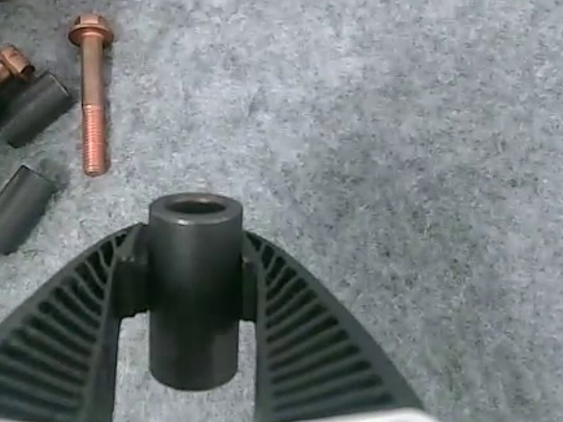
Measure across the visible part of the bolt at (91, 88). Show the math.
Real size ≈ 7.5 cm
Opposite edges: (91, 14), (91, 175)
Size in pixels = 175 − 14 = 161 px
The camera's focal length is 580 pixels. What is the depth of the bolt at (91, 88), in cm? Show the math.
Distance from the camera = focal length × real size ÷ size in pixels = 580 × 7.5 ÷ 161 = 27.0 cm
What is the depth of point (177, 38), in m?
0.276
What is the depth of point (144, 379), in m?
0.220
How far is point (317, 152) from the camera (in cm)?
24.5
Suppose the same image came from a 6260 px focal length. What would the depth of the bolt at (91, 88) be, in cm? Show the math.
Distance from the camera = focal length × real size ÷ size in pixels = 6260 × 7.5 ÷ 161 = 291.6 cm
